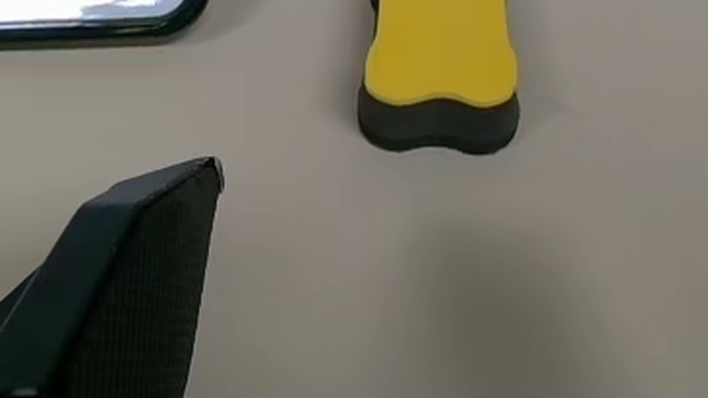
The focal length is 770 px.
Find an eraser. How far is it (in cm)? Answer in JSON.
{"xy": [442, 33], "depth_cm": 18.2}
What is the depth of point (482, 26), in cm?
18.5
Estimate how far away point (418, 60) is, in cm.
17.7
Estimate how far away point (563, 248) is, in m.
0.166
